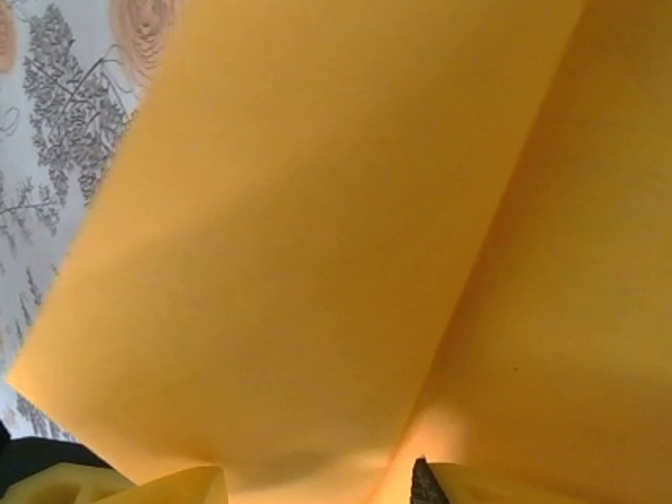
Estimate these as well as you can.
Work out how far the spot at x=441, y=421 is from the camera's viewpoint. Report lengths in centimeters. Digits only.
10.0
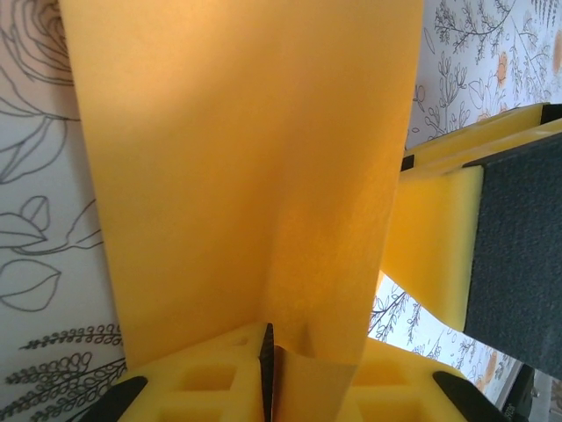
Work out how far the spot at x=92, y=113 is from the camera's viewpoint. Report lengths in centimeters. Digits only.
6.0
